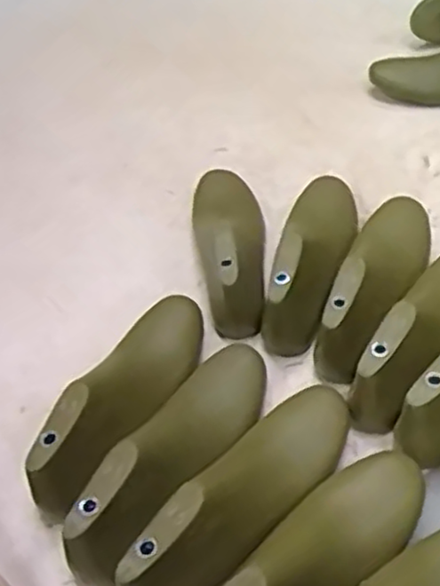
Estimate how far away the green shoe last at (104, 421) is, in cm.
67.8
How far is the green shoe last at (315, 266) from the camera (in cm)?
81.1
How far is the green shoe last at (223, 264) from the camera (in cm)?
82.4
